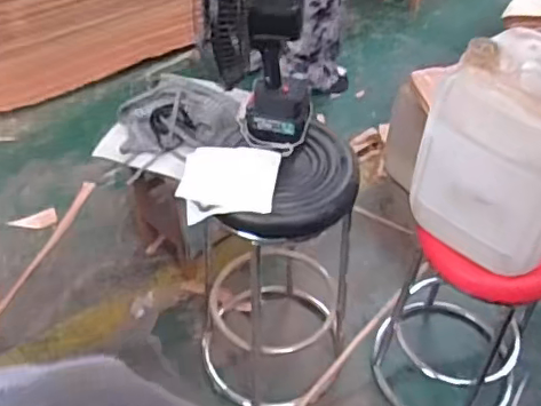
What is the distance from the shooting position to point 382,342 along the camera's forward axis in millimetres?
1904

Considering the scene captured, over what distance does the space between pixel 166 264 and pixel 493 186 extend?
1.261 meters

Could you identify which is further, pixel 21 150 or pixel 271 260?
pixel 21 150

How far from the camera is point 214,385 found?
5.919 feet

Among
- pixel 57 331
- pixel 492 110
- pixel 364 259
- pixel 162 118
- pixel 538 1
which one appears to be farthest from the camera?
pixel 538 1

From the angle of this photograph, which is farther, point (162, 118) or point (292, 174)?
point (162, 118)

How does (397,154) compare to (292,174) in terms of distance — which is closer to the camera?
(292,174)

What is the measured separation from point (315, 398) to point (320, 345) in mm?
144

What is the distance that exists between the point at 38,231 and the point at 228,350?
0.823m

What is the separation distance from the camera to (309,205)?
49.47 inches

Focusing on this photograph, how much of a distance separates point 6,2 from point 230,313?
149.5cm

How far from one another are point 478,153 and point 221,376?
1.063 meters

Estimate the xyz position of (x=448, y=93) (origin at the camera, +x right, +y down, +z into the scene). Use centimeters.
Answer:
(31.6, -19.5, 111.3)

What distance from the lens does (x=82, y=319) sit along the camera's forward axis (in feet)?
6.478

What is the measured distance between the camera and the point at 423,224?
134.9 cm

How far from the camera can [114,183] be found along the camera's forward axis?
2.407 meters

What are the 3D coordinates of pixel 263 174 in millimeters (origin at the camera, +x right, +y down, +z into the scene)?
(-13, -57, 1279)

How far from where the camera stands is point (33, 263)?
2.144 meters

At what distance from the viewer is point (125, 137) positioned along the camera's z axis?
1.774m

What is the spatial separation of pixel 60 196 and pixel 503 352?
161.9 centimetres

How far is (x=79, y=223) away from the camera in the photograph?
7.480ft

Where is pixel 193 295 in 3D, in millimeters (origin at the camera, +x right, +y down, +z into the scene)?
(-246, 298, 2073)

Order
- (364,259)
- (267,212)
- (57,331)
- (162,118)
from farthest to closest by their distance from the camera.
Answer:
(364,259)
(57,331)
(162,118)
(267,212)
